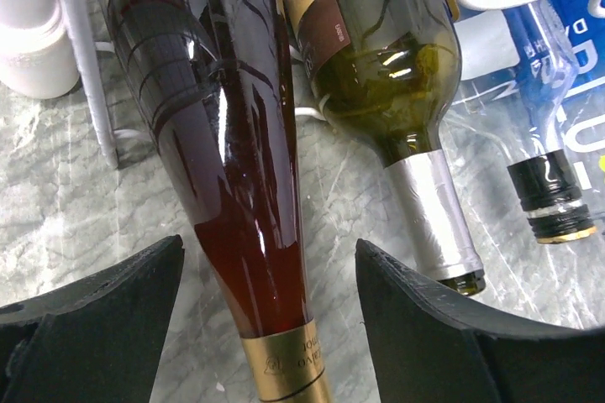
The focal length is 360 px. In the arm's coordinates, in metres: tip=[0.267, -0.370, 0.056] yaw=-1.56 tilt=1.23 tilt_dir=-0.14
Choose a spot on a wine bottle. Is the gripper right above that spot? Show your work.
Wine bottle: pixel (206, 63)
Going straight down, the gripper lands at: (268, 246)
Offset right in the picture ≈ -0.035 m
Offset up in the picture ≈ 0.058 m
Picture right, in the arm's axes = (cos(yaw), sin(yaw)) = (cos(-1.56), sin(-1.56)) = (0.011, -1.000)
Picture up, in the arm's axes = (-sin(yaw), cos(yaw)) = (1.000, 0.011)
Move = offset right * picture right + offset up * picture up = -0.035 * (0.011, -1.000) + 0.058 * (1.000, 0.011) = (0.058, 0.036) m
New position = tip + move = (0.267, -0.370) + (0.058, 0.036) = (0.325, -0.334) m
Distance to move = sqrt(0.058^2 + 0.036^2) = 0.068 m
Lined up (within 0.02 m)? 0.068 >= 0.02, so no
